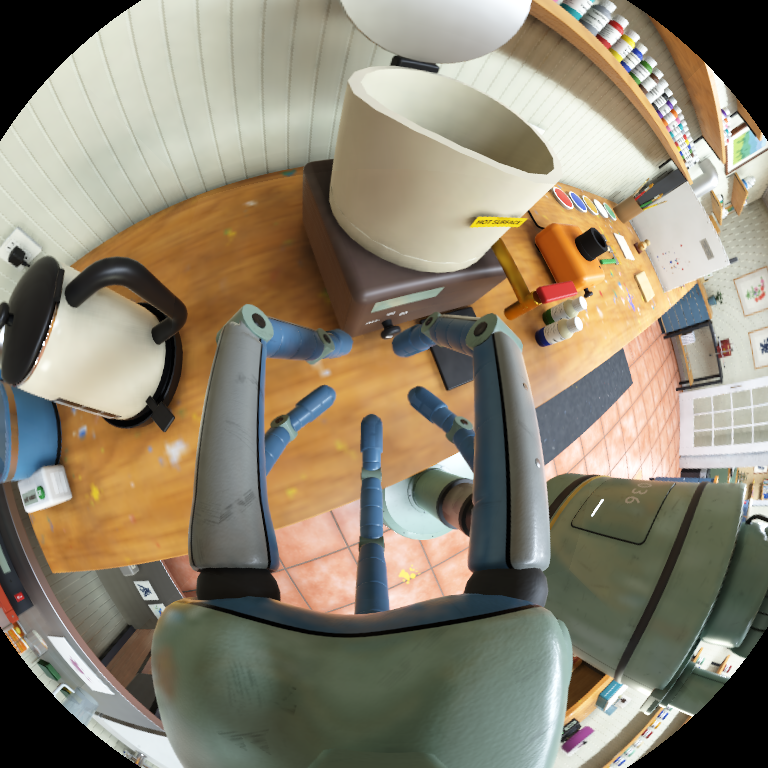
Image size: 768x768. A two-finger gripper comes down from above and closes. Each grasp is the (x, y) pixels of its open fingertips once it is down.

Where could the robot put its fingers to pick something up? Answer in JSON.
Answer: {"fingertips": [[558, 314], [570, 343]]}

